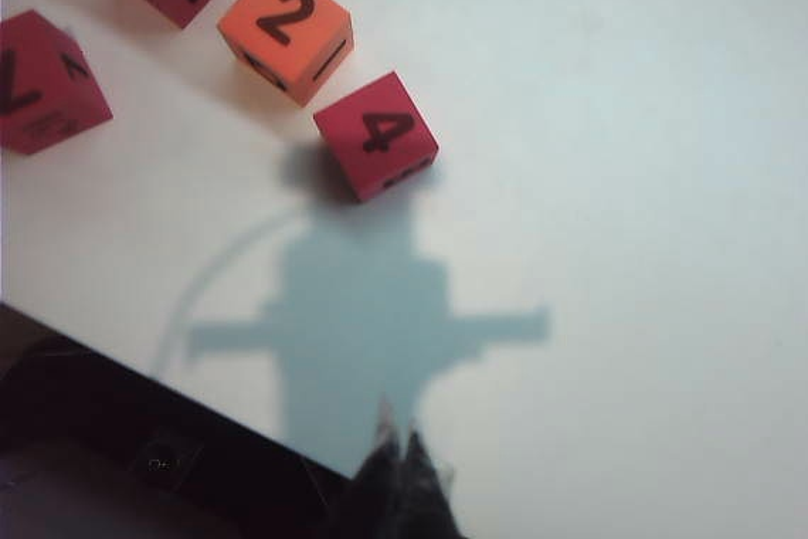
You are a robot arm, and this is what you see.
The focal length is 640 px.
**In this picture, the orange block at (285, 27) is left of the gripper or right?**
The answer is left.

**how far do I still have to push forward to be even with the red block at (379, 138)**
About 248 mm along the axis.

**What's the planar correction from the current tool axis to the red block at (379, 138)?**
Aligning the claw with the red block at (379, 138) in the gripper's own frame takes 41 mm left and 73 mm down.

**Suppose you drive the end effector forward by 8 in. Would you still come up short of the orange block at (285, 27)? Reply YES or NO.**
YES

